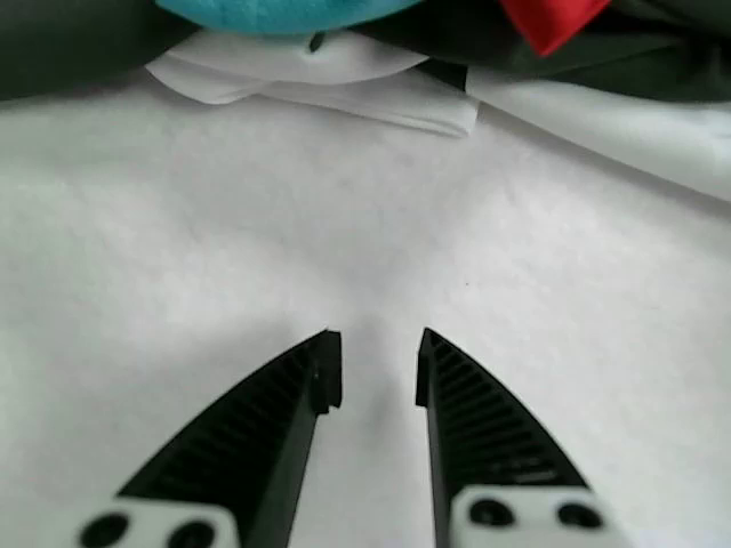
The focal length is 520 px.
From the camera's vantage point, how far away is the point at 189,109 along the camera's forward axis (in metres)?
0.175

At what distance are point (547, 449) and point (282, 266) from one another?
10.2 centimetres

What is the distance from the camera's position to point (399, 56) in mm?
161

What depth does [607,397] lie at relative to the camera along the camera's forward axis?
0.539 feet

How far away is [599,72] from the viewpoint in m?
0.158

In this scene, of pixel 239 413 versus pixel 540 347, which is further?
pixel 540 347

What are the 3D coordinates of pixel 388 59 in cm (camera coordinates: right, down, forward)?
(1.1, -6.4, 16.1)

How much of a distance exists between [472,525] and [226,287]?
0.376 feet

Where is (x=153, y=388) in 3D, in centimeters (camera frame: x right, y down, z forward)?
(-6.3, 3.8, 16.4)

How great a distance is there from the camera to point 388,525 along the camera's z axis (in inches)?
6.30

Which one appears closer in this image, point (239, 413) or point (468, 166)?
point (239, 413)

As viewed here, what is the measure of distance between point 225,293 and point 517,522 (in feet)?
0.385

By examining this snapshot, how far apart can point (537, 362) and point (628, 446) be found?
37 millimetres

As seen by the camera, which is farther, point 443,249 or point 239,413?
point 443,249

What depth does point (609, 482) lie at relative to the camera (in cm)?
16.1

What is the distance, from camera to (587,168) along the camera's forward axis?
0.566ft

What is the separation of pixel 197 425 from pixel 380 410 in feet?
0.253

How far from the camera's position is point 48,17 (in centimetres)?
15.6

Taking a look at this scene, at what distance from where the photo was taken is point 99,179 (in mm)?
173

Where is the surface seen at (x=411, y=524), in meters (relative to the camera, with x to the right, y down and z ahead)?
(0.018, 0.079, 0.160)

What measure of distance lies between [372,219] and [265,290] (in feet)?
0.138
